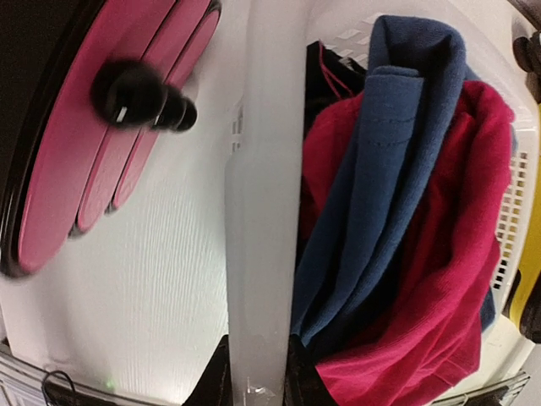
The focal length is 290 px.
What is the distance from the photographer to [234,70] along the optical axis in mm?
243

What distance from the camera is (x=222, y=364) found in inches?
2.84

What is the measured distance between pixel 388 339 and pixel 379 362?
0.011 metres

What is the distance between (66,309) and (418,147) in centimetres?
37.3

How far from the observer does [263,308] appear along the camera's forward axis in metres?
0.069

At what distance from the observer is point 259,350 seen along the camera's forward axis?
0.229 ft

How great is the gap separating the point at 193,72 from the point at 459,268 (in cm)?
24.6

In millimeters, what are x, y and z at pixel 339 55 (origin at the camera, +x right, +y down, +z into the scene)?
(68, -129, 233)

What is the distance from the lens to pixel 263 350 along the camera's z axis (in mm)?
70

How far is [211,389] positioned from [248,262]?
3.5cm

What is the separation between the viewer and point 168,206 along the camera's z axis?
0.263 m

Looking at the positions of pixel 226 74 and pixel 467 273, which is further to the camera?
pixel 226 74

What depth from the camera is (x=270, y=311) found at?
0.069 m

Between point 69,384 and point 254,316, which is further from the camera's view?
point 69,384

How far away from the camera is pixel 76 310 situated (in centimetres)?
27.4

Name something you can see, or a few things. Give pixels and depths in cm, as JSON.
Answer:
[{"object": "white basket", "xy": [254, 211], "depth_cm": 6.4}, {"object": "blue cloth", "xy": [380, 169], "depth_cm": 9.7}]

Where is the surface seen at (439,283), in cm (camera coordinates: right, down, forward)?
(7.4, 3.5, 10.2)

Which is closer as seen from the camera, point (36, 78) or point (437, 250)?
point (36, 78)
